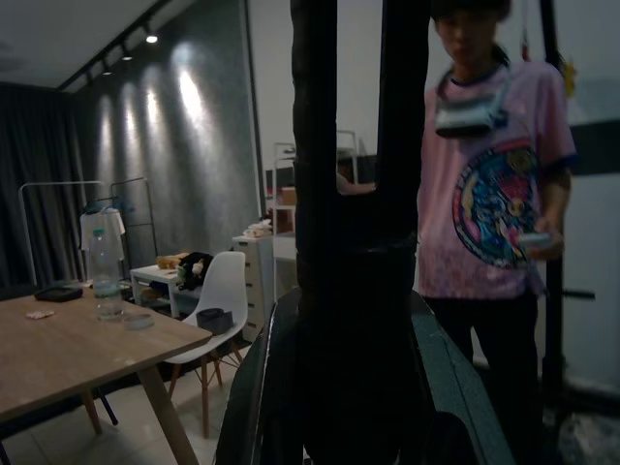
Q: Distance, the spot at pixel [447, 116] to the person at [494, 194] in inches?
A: 10.4 inches.
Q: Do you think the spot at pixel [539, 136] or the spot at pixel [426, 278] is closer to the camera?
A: The spot at pixel [539, 136].
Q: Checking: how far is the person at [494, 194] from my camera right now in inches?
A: 41.8 inches.
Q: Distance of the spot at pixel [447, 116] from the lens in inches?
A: 44.5 inches.
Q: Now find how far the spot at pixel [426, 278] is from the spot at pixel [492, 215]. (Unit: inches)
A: 11.0 inches.
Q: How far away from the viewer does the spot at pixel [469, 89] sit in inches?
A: 43.6 inches.
